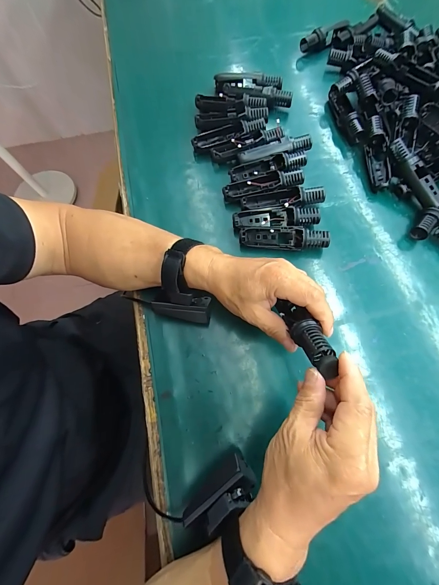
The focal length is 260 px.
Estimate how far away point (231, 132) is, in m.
0.423
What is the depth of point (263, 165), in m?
0.401
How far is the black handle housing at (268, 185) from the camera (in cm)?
40.3
